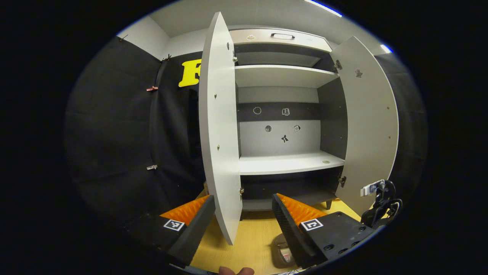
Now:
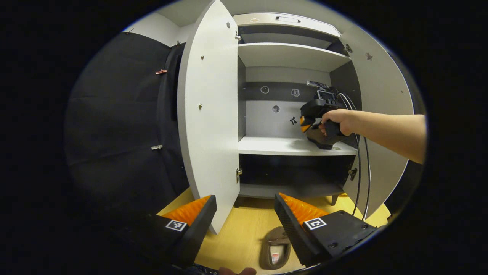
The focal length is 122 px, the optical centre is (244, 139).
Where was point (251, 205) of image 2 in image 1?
[254, 217]
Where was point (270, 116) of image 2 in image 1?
[263, 136]
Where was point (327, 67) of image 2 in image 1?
[315, 83]
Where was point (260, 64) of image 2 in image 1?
[252, 85]
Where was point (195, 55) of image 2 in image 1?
[211, 97]
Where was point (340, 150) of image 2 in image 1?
[329, 163]
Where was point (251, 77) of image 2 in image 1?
[244, 98]
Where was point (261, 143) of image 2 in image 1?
[258, 163]
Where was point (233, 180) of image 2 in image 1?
[237, 197]
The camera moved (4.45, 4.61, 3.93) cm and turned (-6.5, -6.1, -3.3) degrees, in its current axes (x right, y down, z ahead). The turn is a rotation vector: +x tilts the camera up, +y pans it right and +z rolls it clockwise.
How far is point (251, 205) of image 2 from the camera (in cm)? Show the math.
In image 1: (254, 217)
Lens distortion: too large to triangulate
Depth by eye ≈ 49.4 cm
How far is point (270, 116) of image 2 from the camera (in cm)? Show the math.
In image 1: (263, 136)
Lens distortion: small
With the camera's turn undone = (263, 136) rotated by (6.5, 6.1, 3.3) degrees = (277, 123)
Parallax in x = 277 - 270 = 7 px, too small to triangulate
Depth by eye ≈ 62.2 cm
